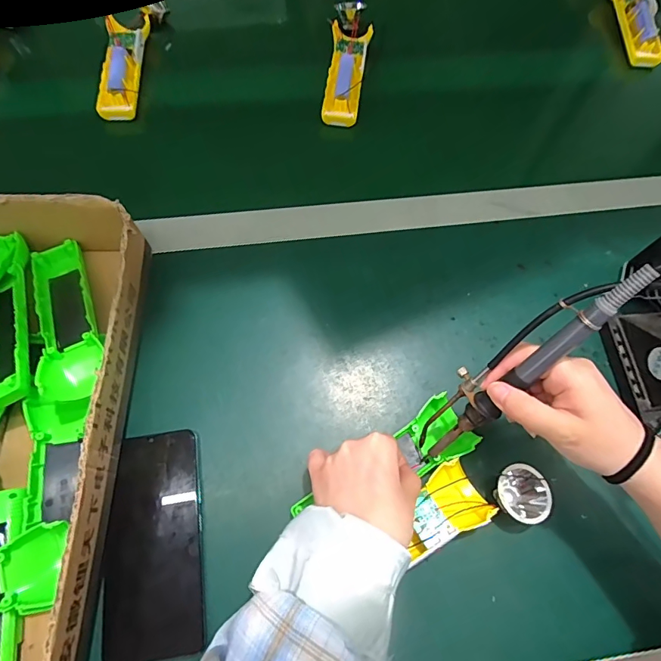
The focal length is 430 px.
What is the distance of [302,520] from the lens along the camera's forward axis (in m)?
0.281

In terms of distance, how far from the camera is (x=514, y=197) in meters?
0.473

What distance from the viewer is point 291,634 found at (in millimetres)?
234

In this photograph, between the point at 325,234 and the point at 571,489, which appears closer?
the point at 571,489

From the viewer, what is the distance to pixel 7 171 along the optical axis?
1.467 ft

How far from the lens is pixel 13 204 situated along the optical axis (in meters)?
0.374

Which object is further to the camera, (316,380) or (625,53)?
(625,53)

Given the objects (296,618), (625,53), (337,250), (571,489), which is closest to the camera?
(296,618)

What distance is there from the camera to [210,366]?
1.340 feet

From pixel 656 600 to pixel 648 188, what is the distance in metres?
0.414

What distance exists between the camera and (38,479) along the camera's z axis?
335mm

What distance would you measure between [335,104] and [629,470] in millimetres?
477

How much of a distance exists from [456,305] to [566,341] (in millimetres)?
167

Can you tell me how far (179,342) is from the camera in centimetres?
41.4

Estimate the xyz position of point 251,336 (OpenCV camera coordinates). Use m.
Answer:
(-0.077, 0.006, 0.422)

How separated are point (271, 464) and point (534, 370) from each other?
0.730ft

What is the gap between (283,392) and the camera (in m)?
0.399

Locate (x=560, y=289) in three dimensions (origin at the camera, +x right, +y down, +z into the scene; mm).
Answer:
(237, -42, 443)

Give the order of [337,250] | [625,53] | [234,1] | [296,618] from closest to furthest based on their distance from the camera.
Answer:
[296,618] < [337,250] < [625,53] < [234,1]

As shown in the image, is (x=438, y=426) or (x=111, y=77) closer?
(x=438, y=426)

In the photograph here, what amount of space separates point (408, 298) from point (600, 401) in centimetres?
20.3

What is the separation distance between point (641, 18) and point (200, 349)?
726mm

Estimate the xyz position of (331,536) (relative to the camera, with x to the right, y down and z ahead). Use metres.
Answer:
(0.001, 0.122, 0.255)
